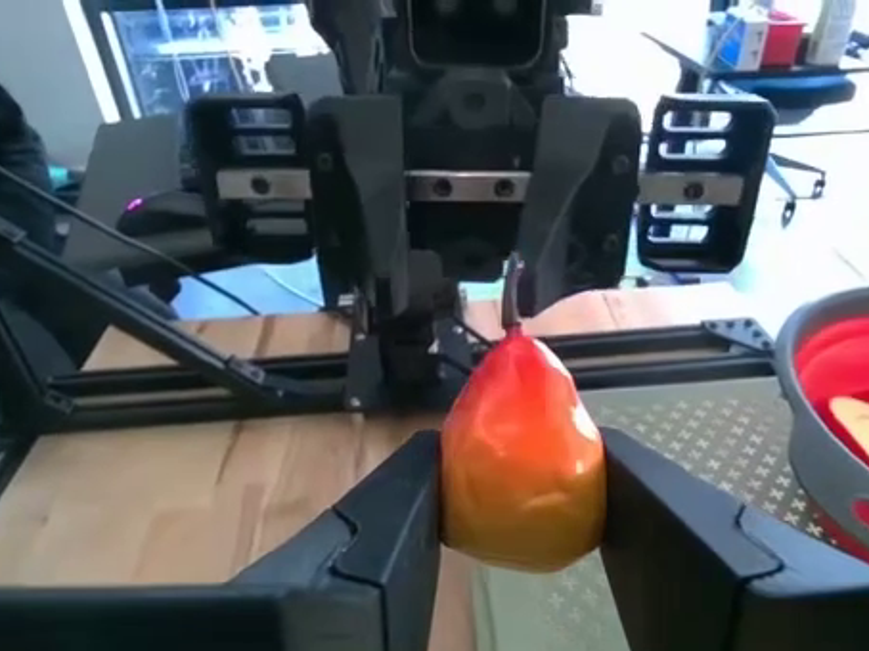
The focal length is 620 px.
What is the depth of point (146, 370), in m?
0.640
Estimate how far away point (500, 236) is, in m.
0.218
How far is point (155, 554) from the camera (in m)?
0.479
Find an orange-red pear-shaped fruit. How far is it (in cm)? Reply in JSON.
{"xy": [523, 466], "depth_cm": 8.8}
